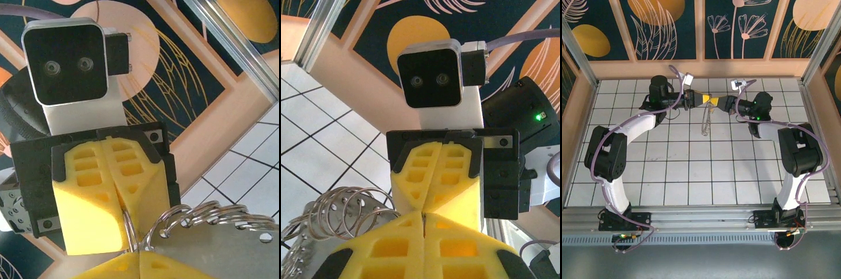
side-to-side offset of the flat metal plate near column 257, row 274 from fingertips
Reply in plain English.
51 millimetres to the right to line up with the flat metal plate near column 257, row 274.
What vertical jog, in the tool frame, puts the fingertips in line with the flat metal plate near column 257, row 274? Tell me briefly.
Moving 19 millimetres down aligns it.
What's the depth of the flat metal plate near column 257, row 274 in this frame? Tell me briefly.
About 114 millimetres from the camera.
